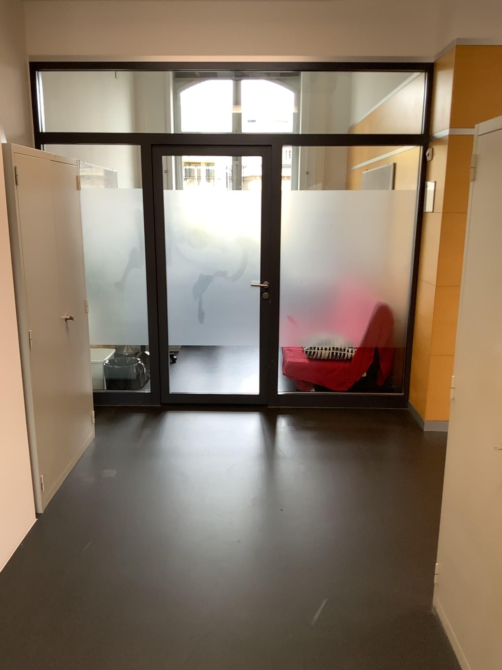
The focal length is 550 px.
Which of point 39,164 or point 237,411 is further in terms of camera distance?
point 237,411

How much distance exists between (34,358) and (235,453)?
1.52 m

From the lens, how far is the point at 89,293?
4.43m

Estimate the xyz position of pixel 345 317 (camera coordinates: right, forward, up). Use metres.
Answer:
(0.77, 4.46, 0.09)

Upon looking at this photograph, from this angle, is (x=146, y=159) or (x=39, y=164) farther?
(x=146, y=159)

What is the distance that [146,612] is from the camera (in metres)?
2.24

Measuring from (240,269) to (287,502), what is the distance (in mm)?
1964

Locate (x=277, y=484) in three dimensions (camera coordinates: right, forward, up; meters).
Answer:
(0.16, 3.30, -0.93)

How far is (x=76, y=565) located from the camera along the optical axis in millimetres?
2525

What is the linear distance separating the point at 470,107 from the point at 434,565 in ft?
9.43

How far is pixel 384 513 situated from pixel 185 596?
3.90 feet

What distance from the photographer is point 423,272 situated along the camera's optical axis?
4281 mm

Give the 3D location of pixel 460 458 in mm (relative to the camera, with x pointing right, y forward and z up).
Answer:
(766, 2016, -475)

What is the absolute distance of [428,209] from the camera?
4.19m

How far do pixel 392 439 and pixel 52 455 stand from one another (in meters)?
2.28

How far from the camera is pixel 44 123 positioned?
4.48 m

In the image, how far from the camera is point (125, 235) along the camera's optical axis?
434cm

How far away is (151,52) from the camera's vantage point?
401cm

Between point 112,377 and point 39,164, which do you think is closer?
point 39,164

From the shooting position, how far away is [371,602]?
2307mm

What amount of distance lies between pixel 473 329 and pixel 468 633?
103 centimetres

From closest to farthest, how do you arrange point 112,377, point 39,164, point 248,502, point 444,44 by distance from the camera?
point 39,164 → point 248,502 → point 444,44 → point 112,377

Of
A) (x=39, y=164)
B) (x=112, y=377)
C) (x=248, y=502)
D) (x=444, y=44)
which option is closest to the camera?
(x=39, y=164)
